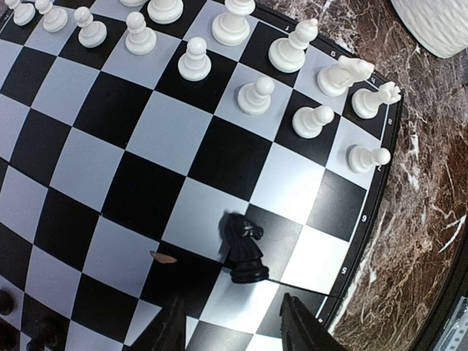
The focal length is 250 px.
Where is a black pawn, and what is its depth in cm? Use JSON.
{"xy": [47, 336], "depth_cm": 9.3}
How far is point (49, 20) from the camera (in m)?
0.10
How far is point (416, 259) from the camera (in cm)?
15.3
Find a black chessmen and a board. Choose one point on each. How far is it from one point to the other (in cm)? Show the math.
Black chessmen: at (246, 255), depth ~ 10.9 cm
Board: at (127, 159), depth ~ 10.9 cm
Difference in the image plane ~ 7.0 cm
Depth difference = 10.9 - 10.9 = 0.0 cm
Distance = sqrt(difference in the image plane**2 + depth difference**2) = sqrt(7.0**2 + 0.0**2) = 7.0 cm
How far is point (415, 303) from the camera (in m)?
0.15
